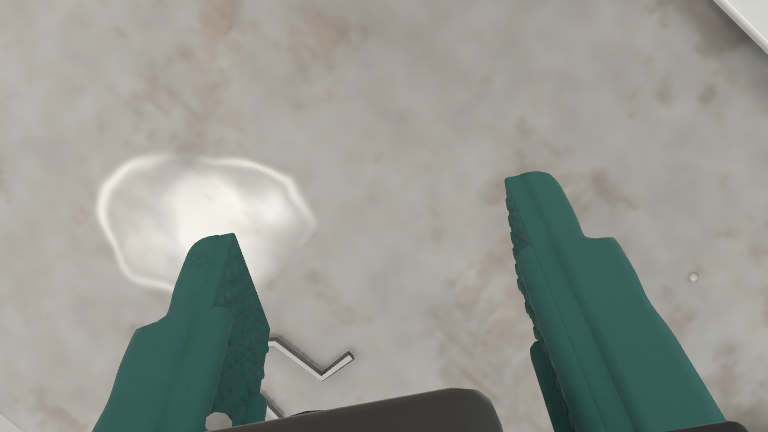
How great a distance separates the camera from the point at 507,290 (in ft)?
0.850

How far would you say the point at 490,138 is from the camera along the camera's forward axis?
249 millimetres

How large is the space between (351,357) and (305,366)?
0.058 ft

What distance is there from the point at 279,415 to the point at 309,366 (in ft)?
0.077

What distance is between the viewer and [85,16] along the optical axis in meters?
0.246

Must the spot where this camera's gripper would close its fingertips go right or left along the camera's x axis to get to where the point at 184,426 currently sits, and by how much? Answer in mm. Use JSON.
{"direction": "left", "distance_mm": 29}

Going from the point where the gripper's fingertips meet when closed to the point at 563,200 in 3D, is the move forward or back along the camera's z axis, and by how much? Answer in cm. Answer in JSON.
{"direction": "back", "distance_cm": 2.2}

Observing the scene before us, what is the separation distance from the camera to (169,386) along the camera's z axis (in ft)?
0.369

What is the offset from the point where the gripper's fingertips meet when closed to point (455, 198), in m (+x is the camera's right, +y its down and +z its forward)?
(0.027, -0.015, 0.095)

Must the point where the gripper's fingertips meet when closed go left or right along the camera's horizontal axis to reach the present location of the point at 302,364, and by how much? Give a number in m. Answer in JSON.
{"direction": "left", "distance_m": 0.030}

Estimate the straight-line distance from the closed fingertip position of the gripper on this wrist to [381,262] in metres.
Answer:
0.101

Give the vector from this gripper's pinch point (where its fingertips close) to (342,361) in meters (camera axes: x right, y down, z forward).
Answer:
(-0.015, 0.045, 0.105)

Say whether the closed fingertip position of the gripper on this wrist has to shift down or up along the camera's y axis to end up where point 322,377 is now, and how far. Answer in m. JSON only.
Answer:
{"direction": "down", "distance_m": 0.051}

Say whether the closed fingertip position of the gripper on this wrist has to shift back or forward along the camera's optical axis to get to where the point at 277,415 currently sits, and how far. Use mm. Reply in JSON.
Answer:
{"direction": "forward", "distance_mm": 110}

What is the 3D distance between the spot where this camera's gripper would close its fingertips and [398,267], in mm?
102

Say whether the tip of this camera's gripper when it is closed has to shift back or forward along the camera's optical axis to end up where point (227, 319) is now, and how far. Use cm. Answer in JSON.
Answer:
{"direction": "back", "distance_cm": 3.0}

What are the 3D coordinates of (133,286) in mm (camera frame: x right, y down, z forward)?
(-94, 26, 264)

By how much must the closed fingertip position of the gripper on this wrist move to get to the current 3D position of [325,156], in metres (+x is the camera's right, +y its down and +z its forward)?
(-0.020, -0.031, 0.094)

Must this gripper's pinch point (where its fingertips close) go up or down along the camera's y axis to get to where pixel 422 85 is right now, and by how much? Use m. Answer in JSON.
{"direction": "up", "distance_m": 0.055}
